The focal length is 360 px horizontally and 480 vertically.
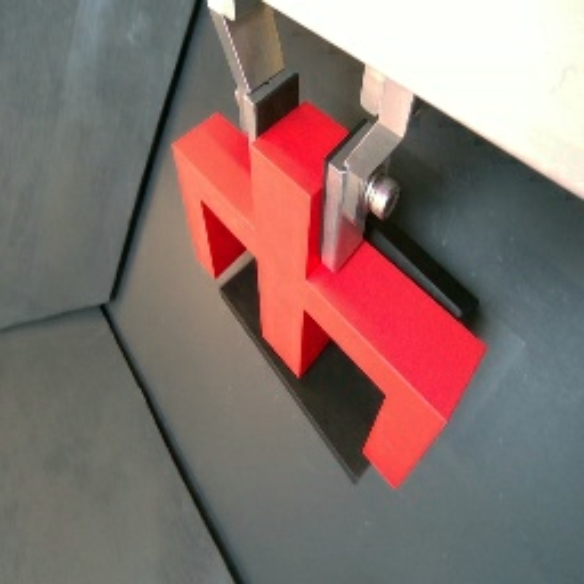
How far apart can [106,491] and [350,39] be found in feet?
1.082

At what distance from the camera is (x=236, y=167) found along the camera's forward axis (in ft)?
0.569

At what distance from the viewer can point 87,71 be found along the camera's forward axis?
0.292m

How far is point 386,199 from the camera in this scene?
11.2cm

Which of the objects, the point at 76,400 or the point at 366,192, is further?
the point at 76,400

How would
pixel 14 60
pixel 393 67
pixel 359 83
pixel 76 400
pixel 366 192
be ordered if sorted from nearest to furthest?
pixel 393 67, pixel 366 192, pixel 359 83, pixel 14 60, pixel 76 400

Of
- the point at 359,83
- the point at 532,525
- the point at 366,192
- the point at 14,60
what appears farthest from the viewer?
the point at 14,60

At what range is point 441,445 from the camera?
188mm

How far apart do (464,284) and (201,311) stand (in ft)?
0.649

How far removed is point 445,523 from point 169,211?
27.1cm

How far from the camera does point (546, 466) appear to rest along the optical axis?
161 mm

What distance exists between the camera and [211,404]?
0.292m

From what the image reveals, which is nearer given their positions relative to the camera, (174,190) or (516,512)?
(516,512)

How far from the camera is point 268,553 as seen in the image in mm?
261

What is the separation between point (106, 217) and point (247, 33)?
0.878 feet

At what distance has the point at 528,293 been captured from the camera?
164mm

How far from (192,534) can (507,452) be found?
0.236m

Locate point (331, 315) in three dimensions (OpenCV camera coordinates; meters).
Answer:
(0.018, 0.007, 0.139)

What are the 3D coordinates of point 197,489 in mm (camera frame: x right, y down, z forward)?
(-76, 128, 306)

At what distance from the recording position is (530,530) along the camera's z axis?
0.544 feet

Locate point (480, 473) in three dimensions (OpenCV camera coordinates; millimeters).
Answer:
(98, 69, 177)

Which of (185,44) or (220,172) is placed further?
(185,44)

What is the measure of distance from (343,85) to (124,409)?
284mm
